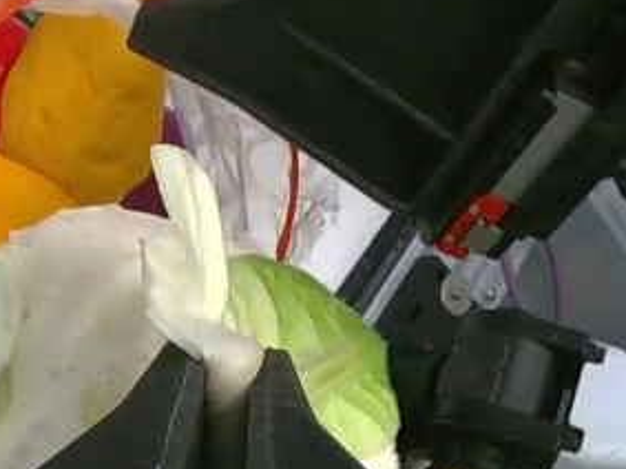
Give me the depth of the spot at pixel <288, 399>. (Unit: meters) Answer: 0.112 metres, roughly.
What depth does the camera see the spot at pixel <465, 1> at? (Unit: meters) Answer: 0.182 metres.
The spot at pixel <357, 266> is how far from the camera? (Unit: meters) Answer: The depth is 0.564 metres.
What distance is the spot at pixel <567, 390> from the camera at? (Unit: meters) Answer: 0.437 metres or so.
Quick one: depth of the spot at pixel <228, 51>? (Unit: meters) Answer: Maybe 0.201 metres.
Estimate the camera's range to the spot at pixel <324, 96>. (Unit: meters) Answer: 0.203 metres, roughly.
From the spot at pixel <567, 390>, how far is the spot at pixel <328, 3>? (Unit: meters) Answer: Around 0.305 metres, point to point.
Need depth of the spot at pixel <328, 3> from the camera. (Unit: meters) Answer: Around 0.189 metres.
